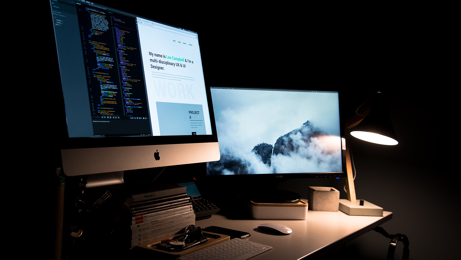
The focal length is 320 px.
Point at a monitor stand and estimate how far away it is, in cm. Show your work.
Pixel: (272, 194)
Edges: (250, 193), (300, 198)
Span in the image = √((300 - 250)² + (198 - 193)²) = 50 px
Physical span ≈ 18.6 cm
Depth = focal length × physical span / span in the image = 320 × 18.6 / 50 = 119.0 cm
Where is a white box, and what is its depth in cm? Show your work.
Pixel: (278, 210)
Edges: (248, 209), (307, 211)
Span in the image = √((307 - 248)² + (211 - 209)²) = 59 px
Physical span ≈ 20.4 cm
Depth = focal length × physical span / span in the image = 320 × 20.4 / 59 = 110.6 cm
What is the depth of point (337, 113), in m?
1.397
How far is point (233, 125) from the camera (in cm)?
125.7
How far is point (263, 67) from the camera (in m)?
1.673
